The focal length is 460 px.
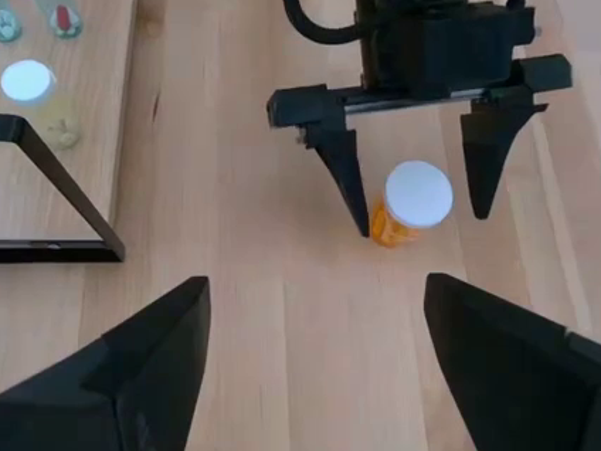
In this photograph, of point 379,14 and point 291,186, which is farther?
point 291,186

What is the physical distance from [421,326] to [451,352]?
255 millimetres

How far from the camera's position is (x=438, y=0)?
0.25m

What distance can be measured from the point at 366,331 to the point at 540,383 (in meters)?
0.27

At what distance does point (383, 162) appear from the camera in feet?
1.25

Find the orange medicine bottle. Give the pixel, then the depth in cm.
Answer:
[410,204], 29.8 cm

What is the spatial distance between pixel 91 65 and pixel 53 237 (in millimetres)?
130

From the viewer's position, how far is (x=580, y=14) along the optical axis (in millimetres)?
458

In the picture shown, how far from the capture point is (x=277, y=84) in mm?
391

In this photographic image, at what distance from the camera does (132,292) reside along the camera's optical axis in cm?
32.4

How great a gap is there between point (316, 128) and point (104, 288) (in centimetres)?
18.9

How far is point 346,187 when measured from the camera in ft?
0.94

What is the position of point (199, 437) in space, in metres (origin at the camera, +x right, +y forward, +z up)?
(-0.067, 0.301, -0.139)

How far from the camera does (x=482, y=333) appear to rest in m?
0.09

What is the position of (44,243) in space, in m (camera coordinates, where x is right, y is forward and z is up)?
(-0.162, 0.284, -0.011)

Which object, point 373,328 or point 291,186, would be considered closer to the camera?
point 373,328

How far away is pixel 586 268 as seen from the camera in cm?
37.3
